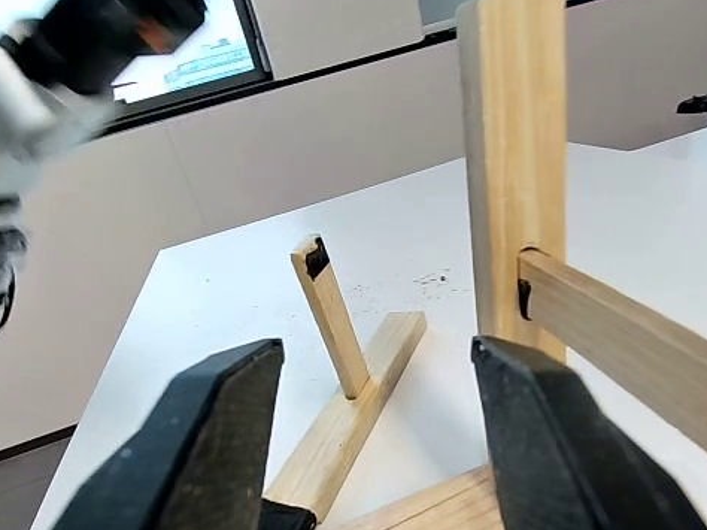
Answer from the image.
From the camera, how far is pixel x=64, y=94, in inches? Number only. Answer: 10.1
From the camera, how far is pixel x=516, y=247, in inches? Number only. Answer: 6.3
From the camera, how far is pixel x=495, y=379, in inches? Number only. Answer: 3.4
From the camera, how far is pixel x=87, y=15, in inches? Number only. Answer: 8.8
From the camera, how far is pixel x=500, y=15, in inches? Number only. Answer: 5.7
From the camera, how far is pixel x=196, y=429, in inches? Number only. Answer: 2.5
